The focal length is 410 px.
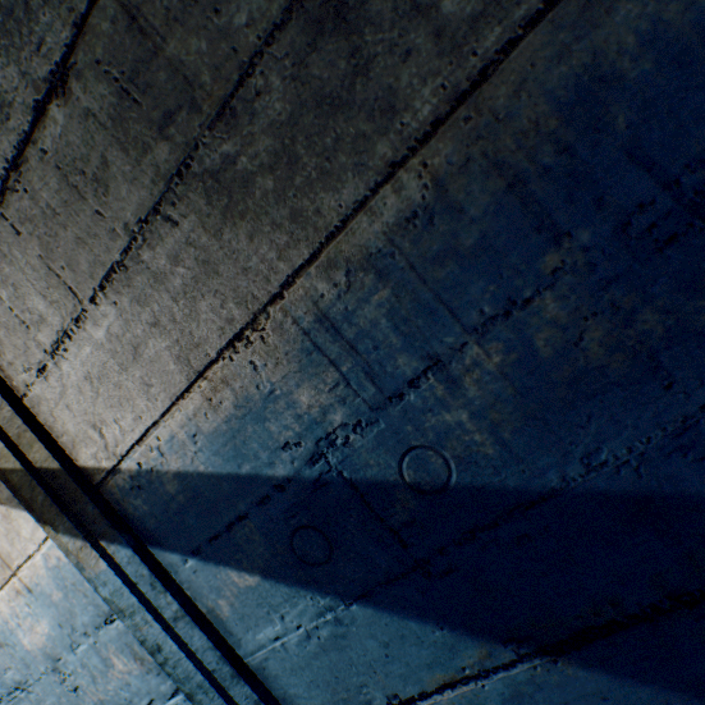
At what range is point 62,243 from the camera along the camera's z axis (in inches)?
41.5

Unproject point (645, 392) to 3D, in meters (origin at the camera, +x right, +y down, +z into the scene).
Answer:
(0.52, 0.07, 0.71)

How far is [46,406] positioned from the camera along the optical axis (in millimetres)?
1204

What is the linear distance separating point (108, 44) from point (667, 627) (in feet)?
5.38

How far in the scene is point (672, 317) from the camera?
0.67 meters

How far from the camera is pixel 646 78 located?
629 millimetres

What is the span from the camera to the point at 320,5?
760 mm

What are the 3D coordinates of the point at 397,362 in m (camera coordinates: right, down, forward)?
(0.09, 0.02, 0.84)

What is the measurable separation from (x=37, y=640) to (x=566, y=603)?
182 centimetres

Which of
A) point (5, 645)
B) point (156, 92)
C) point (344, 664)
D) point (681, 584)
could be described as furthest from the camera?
point (5, 645)

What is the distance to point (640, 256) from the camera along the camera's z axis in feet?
2.20

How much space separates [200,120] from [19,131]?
0.47 m

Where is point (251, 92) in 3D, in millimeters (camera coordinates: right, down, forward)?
(-194, -500, 830)

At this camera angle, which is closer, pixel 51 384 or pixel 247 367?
pixel 247 367

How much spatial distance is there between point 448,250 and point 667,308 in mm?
379

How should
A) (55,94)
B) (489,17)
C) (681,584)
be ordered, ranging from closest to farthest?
(489,17)
(681,584)
(55,94)

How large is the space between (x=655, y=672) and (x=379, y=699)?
26.1 inches

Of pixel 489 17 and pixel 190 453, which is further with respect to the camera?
pixel 190 453

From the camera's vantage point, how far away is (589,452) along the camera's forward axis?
29.7 inches

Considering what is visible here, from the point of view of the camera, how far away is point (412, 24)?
72 centimetres

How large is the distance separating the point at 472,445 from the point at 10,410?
1.28 m

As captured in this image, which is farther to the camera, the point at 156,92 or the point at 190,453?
the point at 190,453

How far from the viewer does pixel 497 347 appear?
2.53ft
